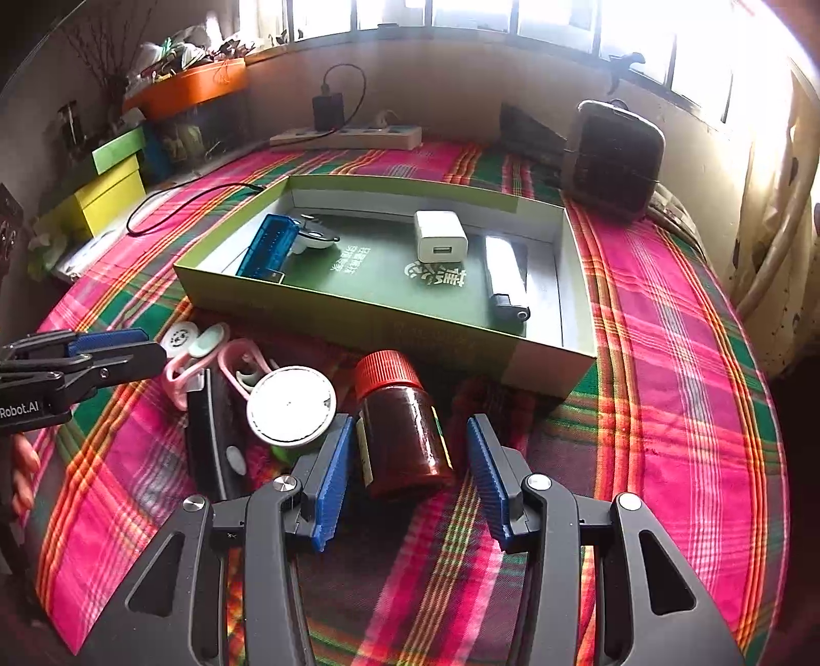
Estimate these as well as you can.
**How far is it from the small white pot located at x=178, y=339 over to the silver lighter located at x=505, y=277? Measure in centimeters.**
19.6 cm.

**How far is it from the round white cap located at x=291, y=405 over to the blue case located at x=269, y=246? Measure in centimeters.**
11.8 cm.

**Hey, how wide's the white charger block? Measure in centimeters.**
3.3 cm.

